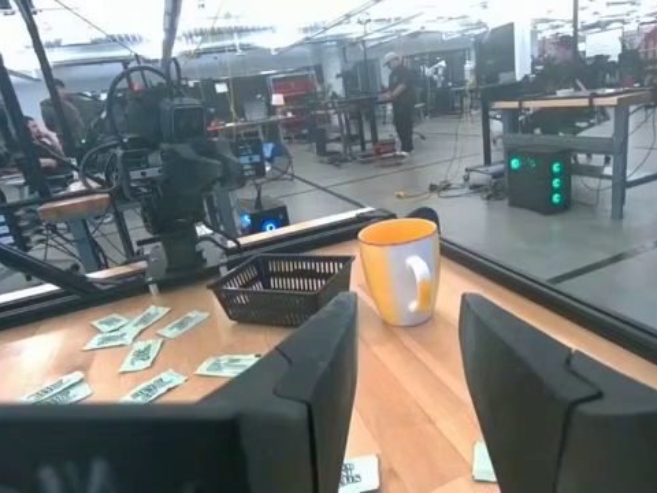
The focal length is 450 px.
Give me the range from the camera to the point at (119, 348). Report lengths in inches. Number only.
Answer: 21.9
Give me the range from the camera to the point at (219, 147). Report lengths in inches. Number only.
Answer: 22.5
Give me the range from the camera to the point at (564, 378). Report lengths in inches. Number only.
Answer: 2.4
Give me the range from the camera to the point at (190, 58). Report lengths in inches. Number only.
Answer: 179.1
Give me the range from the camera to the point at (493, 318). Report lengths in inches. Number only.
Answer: 3.4
